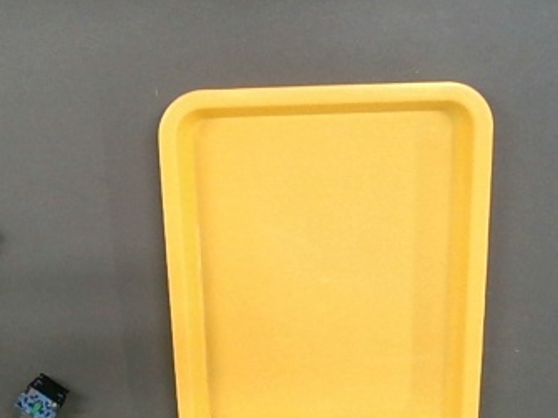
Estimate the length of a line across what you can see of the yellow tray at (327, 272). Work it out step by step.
Real span ≈ 26.8 cm
Edge pixels: (168, 279), (487, 271)
Apparent span = √((487 − 168)² + (279 − 271)²) = 319 px
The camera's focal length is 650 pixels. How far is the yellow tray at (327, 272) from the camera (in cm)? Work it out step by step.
Depth = focal length × real span / apparent span = 650 × 26.8 / 319 = 54.6 cm
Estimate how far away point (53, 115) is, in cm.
54.7
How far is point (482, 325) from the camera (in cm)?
54.9
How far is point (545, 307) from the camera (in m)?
0.565
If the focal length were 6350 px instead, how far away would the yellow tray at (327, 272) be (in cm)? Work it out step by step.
Depth = focal length × real span / apparent span = 6350 × 26.8 / 319 = 533.5 cm
